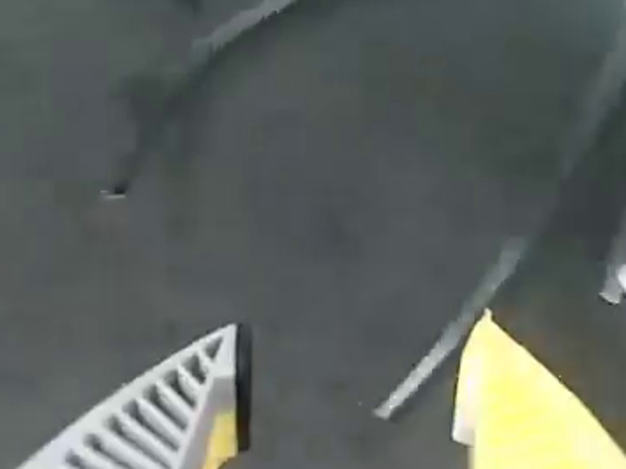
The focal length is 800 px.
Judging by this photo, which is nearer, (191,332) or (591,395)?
(591,395)

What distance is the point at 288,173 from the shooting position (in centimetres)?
24.3

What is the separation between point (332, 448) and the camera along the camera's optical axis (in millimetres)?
236

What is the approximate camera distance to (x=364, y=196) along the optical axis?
23.7 centimetres

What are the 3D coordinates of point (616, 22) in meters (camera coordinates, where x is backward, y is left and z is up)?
(-0.225, -0.084, 0.059)

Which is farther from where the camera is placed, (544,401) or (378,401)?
(378,401)

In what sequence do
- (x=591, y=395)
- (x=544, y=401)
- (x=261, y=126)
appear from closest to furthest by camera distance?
(x=544, y=401)
(x=591, y=395)
(x=261, y=126)

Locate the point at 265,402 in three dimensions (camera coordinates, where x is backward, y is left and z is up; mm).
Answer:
(-241, 14, -51)

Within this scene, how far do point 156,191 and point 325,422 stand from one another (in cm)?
8.8

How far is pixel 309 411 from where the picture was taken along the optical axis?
0.24 metres

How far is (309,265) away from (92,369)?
7.9 centimetres

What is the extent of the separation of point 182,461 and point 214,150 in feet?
0.53

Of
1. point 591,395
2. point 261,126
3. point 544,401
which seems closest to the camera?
point 544,401

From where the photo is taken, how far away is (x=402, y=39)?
0.776 ft

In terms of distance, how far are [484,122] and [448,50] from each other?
0.078 feet

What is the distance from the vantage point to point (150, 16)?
254mm

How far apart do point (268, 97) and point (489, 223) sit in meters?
0.08

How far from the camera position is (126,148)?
25.5 cm

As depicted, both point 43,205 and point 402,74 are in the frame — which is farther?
point 43,205

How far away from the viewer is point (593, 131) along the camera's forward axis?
225mm

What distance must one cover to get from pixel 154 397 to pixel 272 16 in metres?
0.16

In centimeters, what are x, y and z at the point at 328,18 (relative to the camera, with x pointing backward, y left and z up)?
(-24.2, -0.5, 6.5)

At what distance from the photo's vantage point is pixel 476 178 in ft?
0.76
